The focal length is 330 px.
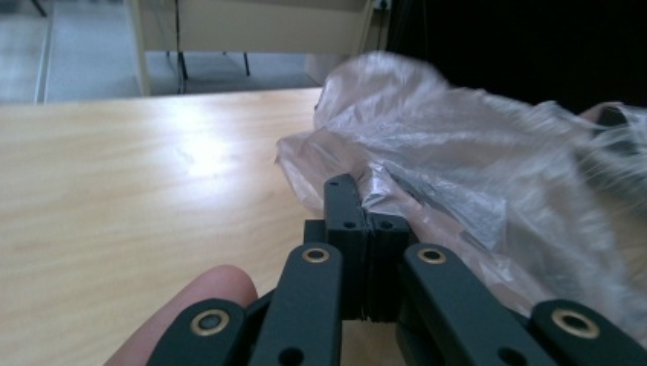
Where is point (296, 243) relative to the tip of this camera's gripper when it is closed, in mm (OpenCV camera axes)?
(-35, 48, 194)

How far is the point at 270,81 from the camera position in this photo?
7.454 ft

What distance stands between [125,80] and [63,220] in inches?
75.54

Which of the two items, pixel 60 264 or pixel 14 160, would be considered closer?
pixel 60 264

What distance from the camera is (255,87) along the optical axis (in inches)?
84.67

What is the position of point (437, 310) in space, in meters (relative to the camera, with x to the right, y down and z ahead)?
(0.020, 0.022, 0.058)

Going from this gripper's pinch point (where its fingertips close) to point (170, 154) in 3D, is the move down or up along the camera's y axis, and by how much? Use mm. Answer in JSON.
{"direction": "up", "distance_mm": 40}

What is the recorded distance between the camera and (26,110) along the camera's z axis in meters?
0.39

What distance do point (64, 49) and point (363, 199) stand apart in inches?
103.81

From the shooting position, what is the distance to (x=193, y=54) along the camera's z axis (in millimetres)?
2375

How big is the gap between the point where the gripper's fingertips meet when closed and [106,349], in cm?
20.4

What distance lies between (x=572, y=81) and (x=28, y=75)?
95.12 inches

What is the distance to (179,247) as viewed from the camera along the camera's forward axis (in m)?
0.28

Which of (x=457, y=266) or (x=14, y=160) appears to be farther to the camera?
(x=14, y=160)

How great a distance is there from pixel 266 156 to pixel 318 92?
0.23 m

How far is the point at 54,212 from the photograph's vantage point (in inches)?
11.16

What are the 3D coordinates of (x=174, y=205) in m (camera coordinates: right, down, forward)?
(-0.143, 0.021, 0.317)

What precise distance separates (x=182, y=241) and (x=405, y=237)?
0.25m

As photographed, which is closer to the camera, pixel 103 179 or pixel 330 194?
pixel 330 194

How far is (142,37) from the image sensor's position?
4.547ft

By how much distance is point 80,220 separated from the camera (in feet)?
0.93

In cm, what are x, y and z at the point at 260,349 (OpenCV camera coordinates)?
(-0.9, 2.5, 4.8)

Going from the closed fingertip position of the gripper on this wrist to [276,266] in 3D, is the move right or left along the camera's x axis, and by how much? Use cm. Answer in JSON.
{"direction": "left", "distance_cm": 5.0}

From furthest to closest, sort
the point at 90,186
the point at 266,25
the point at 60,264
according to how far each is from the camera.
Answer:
the point at 266,25 > the point at 90,186 > the point at 60,264

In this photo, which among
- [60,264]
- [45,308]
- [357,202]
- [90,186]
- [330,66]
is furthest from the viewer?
[330,66]

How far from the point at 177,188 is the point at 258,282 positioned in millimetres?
138

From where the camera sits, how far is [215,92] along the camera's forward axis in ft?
6.51
